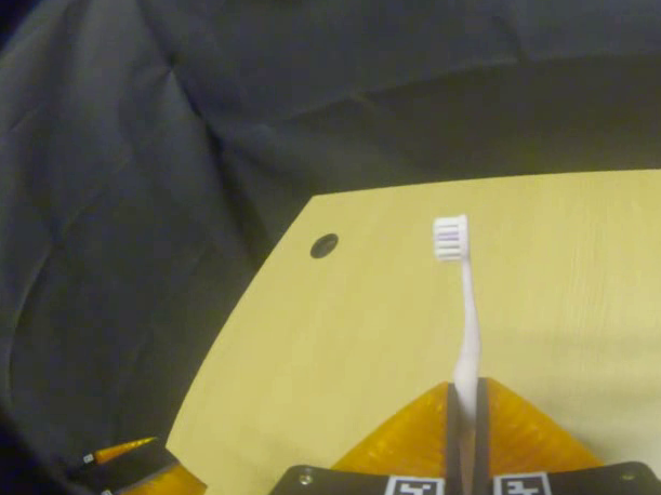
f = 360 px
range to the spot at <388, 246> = 0.50 m.
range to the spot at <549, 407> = 0.20 m.
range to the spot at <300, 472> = 0.07 m.
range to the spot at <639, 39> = 0.24 m.
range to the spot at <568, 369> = 0.22 m.
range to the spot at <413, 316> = 0.37 m.
